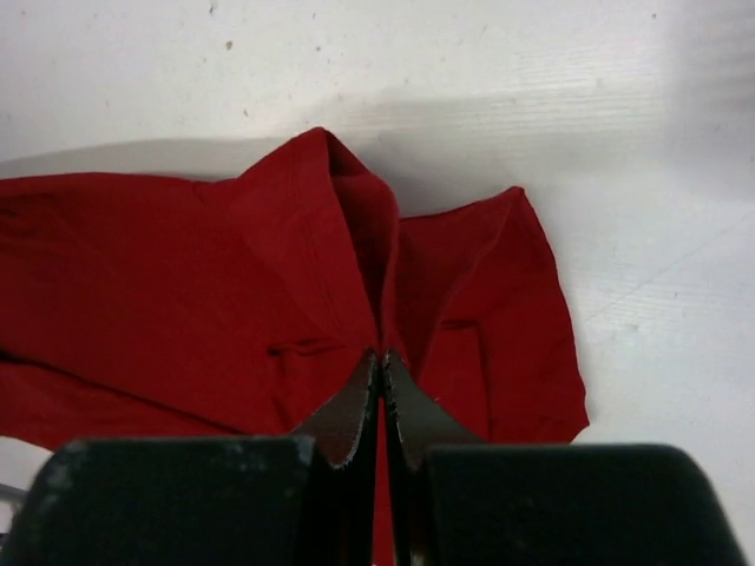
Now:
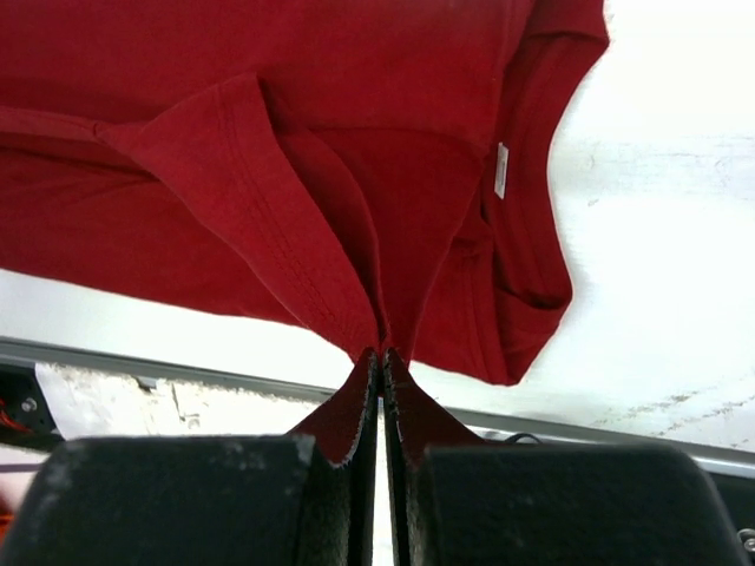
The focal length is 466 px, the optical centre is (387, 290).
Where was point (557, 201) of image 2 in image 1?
hidden
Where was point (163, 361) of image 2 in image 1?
hidden
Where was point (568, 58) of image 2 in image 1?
[560, 424]
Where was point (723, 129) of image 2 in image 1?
hidden
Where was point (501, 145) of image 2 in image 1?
hidden
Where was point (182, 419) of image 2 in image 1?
out of view
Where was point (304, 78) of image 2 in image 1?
hidden
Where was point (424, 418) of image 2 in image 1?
on the gripper
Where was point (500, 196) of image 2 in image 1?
hidden
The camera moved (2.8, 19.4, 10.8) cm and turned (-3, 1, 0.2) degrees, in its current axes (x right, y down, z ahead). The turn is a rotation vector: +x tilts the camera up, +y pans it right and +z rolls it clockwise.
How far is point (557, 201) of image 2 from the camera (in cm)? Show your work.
In image 1: hidden, so can't triangulate
Depth ≈ 26.0 cm
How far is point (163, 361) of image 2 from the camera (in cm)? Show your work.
In image 1: hidden, so can't triangulate
Depth ≈ 40.6 cm
